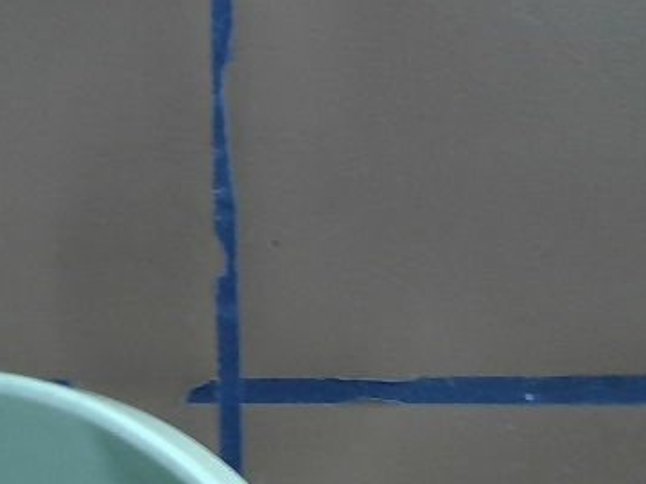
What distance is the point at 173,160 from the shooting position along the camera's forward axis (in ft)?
1.128

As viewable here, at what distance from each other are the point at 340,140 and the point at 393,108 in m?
0.024

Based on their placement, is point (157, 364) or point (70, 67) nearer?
point (157, 364)

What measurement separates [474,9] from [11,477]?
229mm

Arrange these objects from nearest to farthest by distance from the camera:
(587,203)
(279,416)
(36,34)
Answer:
(587,203), (279,416), (36,34)

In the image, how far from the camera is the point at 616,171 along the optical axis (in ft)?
0.968

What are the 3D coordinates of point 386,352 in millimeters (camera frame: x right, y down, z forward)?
(24, 41, 311)

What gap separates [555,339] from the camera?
0.967 ft

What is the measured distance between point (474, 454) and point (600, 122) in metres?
0.126

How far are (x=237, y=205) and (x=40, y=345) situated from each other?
108mm

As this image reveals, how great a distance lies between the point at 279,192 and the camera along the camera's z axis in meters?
0.329

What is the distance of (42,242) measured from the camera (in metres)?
0.358

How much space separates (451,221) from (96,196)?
5.96 inches

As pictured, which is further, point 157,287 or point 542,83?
point 157,287

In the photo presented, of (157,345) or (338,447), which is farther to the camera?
(157,345)

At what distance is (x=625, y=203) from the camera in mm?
293

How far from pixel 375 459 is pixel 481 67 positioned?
0.151 metres

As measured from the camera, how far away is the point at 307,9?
0.333m

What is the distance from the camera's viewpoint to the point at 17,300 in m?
0.359

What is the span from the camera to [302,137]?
1.079 feet

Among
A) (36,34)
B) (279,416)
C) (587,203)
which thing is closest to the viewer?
(587,203)

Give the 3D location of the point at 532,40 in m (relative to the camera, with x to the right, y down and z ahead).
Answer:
(0.075, -0.073, 0.308)

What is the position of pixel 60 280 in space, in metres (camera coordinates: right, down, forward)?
(-0.114, 0.017, 0.354)
